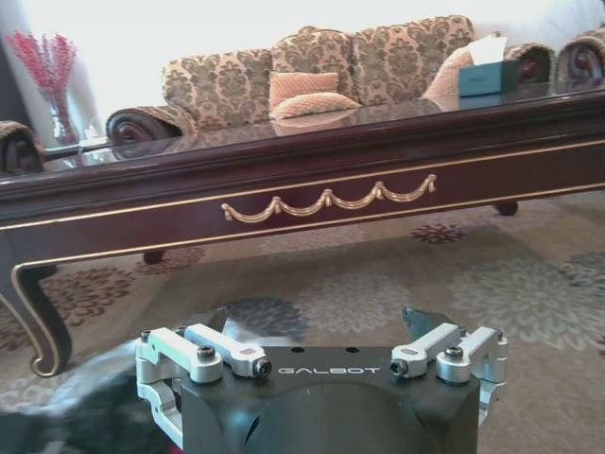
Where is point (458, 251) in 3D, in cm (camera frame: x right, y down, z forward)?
(56.3, 7.4, 129.6)

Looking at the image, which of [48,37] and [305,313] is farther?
[48,37]

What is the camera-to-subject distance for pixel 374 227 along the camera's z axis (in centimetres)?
164.4

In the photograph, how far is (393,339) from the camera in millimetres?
902

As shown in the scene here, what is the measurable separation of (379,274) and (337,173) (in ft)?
1.814

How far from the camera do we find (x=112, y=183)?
77.5 cm

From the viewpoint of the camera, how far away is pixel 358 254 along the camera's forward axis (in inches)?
54.97

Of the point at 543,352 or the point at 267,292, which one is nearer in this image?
the point at 543,352

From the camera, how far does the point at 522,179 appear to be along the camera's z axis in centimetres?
78.1

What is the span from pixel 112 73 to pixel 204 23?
0.781 meters

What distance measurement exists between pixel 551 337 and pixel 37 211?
1.175 metres

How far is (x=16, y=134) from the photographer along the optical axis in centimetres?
152.6

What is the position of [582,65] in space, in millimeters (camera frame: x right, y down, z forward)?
(1269, -731, 1632)

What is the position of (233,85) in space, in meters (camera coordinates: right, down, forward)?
(-0.425, -0.953, 2.436)

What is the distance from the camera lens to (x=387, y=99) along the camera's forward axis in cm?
238.0

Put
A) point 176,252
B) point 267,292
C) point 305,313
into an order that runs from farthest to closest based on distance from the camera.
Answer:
point 176,252
point 267,292
point 305,313

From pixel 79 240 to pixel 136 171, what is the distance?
0.762 ft

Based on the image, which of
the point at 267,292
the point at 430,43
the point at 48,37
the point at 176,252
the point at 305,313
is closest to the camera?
the point at 305,313

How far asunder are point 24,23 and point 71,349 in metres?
2.779

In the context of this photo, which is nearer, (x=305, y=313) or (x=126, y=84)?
(x=305, y=313)

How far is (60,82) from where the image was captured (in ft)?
8.637

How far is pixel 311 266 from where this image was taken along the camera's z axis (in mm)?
1368

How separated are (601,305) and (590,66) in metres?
1.252
